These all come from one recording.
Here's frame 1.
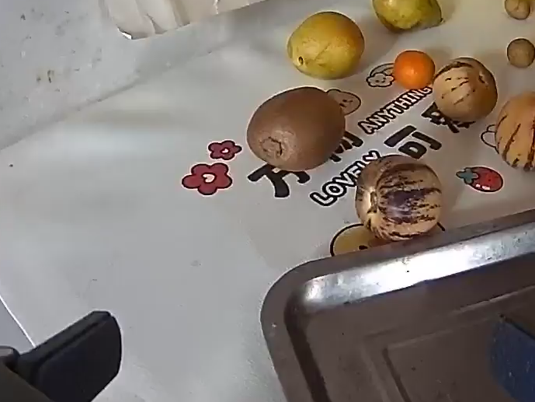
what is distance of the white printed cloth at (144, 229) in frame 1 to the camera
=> About 13.1 inches
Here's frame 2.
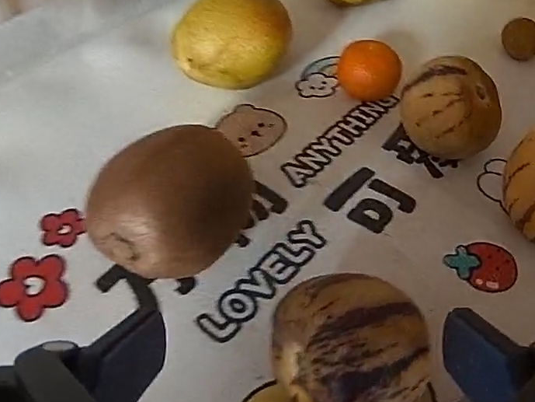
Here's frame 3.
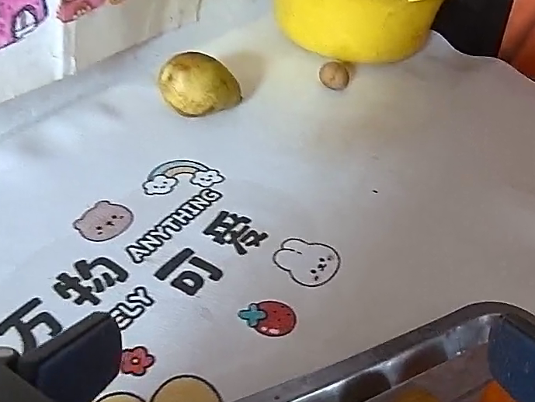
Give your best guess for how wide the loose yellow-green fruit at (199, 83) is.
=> About 2.4 inches
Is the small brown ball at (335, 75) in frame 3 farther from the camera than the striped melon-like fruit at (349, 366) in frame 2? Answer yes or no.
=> Yes
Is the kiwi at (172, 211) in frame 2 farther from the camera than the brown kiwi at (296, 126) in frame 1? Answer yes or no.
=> No
